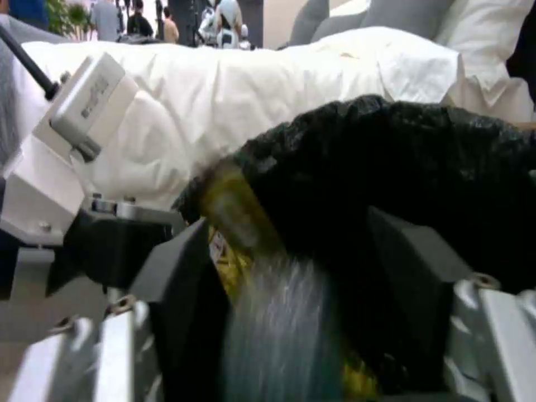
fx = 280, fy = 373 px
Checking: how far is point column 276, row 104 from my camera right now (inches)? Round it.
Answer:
24 inches.
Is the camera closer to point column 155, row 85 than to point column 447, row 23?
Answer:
Yes.
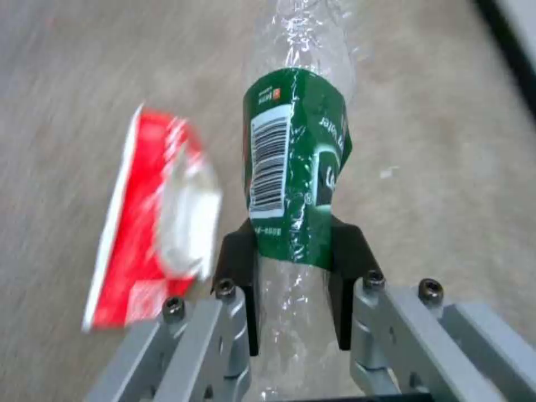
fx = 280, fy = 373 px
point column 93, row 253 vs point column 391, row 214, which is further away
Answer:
Point column 391, row 214.
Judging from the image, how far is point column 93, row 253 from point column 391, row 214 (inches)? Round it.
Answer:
14 inches.
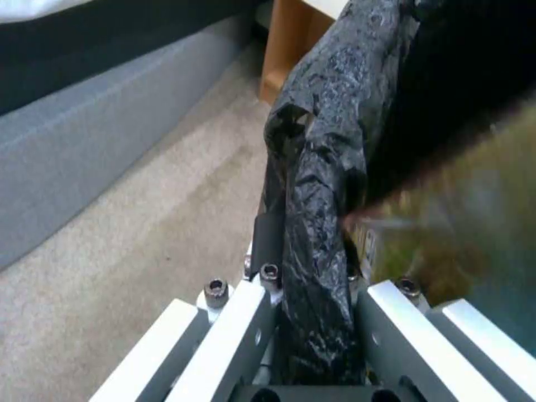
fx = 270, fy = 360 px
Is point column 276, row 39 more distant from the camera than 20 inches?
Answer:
Yes.
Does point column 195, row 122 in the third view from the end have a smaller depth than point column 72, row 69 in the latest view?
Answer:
No.
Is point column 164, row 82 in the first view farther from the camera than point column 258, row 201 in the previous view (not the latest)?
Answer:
Yes.
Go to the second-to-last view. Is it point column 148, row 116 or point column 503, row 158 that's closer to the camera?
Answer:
Point column 148, row 116.
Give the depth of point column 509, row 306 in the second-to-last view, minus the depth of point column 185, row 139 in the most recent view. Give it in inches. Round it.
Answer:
-13 inches.
